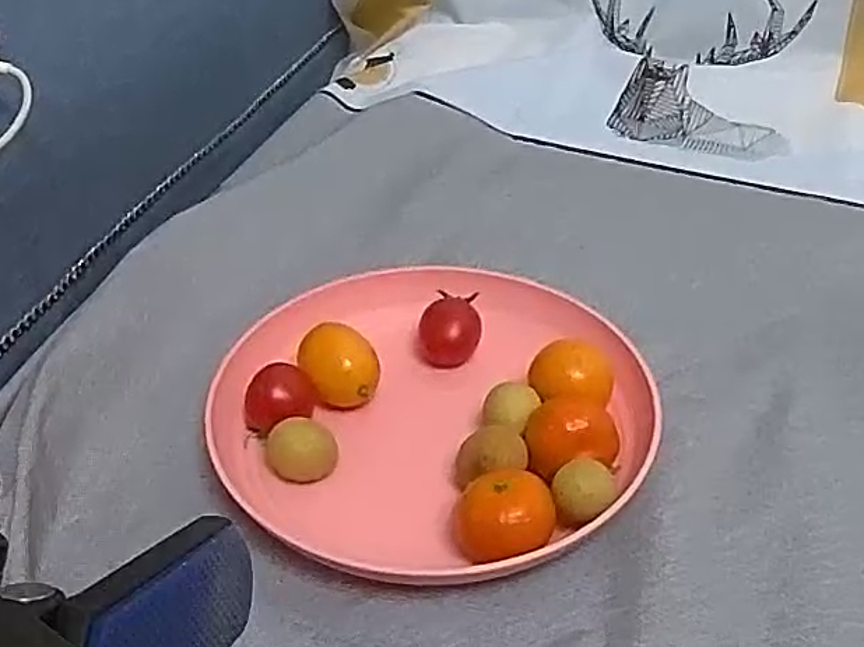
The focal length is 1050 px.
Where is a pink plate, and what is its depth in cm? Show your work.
Location: (379, 520)
Endpoints: (204, 426), (660, 426)
Size in pixels = 660 - 204 = 456 px
Actual size ≈ 19.9 cm
Depth = focal length × actual size / size in pixels = 1050 × 19.9 / 456 = 45.8 cm
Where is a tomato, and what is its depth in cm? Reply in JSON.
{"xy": [449, 330], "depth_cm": 49.5}
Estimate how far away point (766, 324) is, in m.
0.55
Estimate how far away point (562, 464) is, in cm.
41.7
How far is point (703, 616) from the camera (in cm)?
39.2
